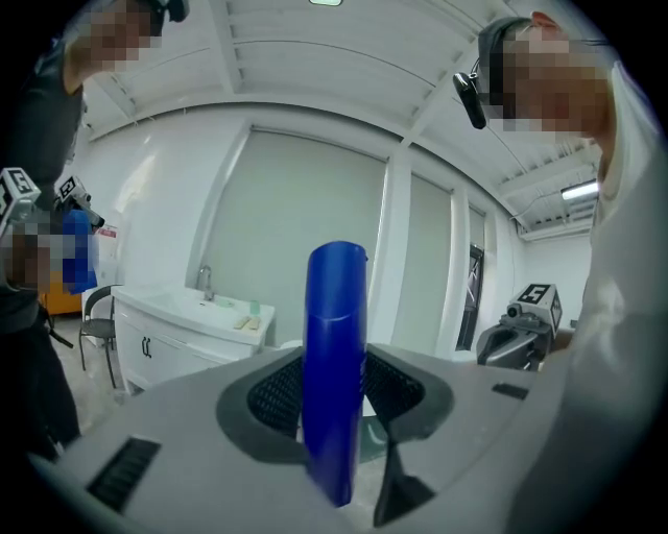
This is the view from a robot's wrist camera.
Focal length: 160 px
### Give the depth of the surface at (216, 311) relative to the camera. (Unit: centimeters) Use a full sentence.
The surface at (216, 311) is at a depth of 87.3 centimeters.

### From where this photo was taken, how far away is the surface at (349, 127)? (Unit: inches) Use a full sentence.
From the lens, the surface at (349, 127) is about 53.5 inches away.

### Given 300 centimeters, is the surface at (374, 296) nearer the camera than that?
yes

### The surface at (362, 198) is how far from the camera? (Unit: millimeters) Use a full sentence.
The surface at (362, 198) appears at a camera distance of 1543 millimeters.

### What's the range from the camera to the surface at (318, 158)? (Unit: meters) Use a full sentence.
The surface at (318, 158) lies at roughly 1.479 meters from the camera.

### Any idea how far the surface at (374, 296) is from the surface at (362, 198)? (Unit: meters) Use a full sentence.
The distance of the surface at (374, 296) from the surface at (362, 198) is about 0.994 meters.

